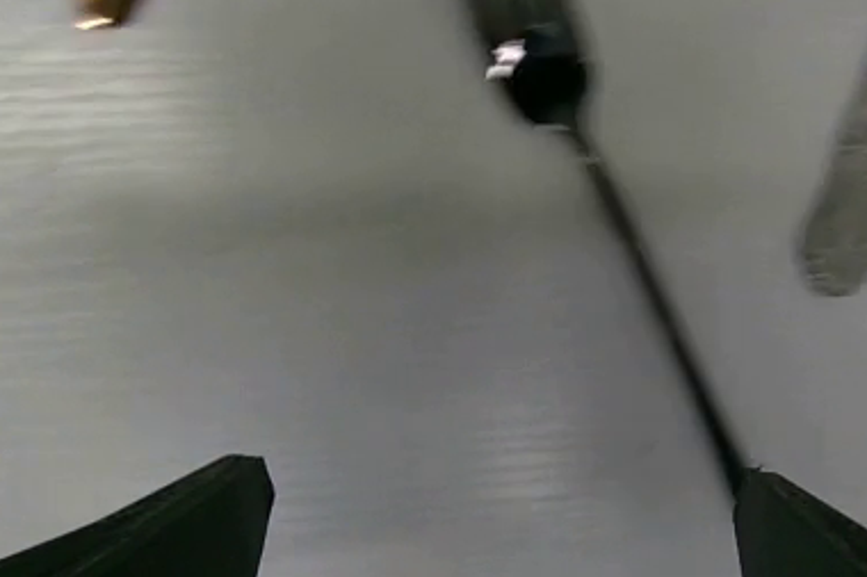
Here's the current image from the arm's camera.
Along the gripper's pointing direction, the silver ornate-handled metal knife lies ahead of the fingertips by 4.1 inches.
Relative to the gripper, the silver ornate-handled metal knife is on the right.
